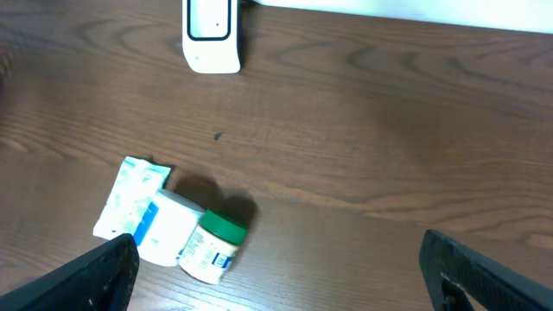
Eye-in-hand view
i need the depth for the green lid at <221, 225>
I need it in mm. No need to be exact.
Roughly 376 millimeters.
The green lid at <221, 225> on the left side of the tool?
yes
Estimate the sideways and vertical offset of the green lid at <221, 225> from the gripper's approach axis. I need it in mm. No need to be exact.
Left: 72 millimeters and down: 172 millimeters.
